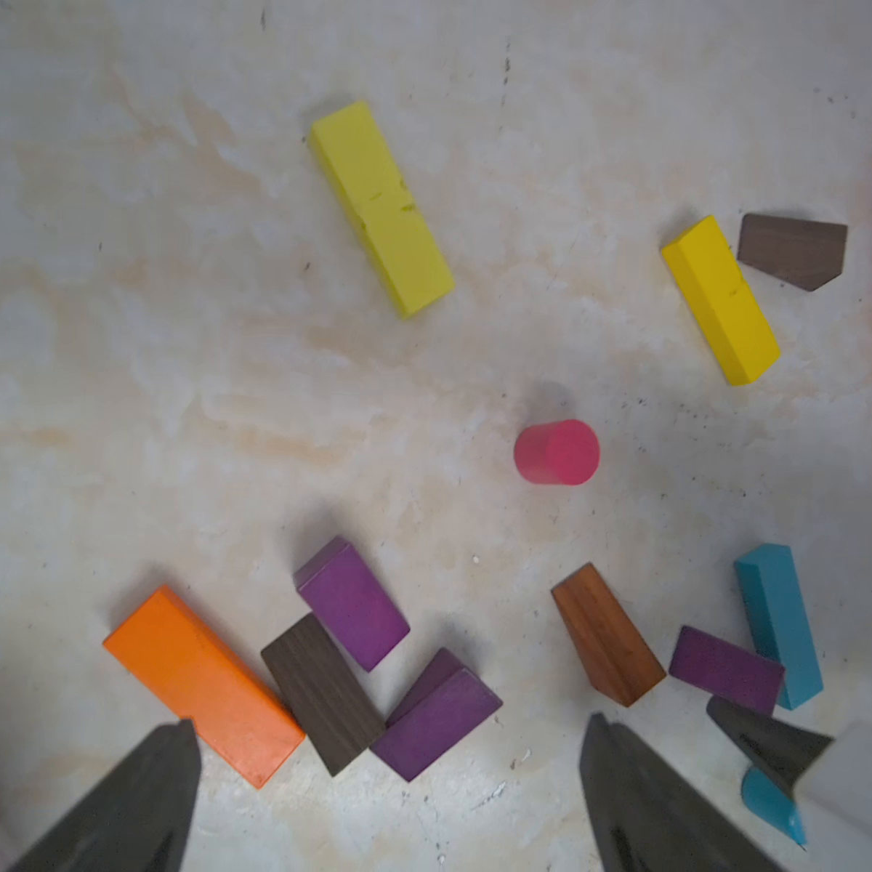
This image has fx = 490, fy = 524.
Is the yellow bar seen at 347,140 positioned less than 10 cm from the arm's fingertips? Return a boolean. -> False
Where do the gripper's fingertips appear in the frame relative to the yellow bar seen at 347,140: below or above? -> Below
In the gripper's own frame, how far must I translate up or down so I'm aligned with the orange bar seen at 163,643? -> 6.6 cm down
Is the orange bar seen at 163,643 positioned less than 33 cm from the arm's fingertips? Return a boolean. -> True
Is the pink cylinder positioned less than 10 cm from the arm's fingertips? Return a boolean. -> False
